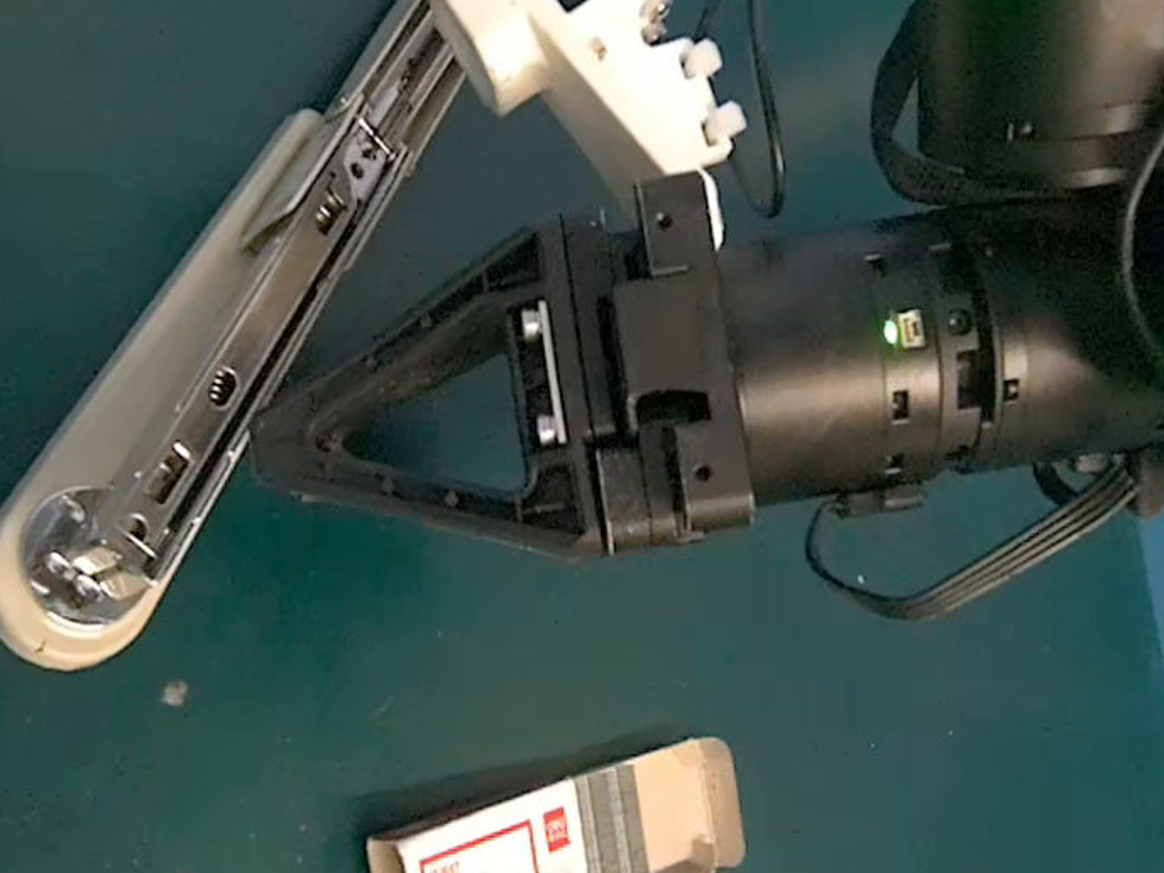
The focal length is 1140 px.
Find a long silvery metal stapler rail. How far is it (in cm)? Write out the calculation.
Location: (87, 540)
Edge pixels: (169, 276), (295, 359)
Span in the image = √((295 − 169)² + (359 − 276)²) = 151 px
Real span ≈ 3.4 cm
Distance = focal length × real span / span in the image = 1140 × 3.4 / 151 = 25.7 cm
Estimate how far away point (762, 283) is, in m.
0.23
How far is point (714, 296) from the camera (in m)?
0.21
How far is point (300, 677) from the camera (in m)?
0.28
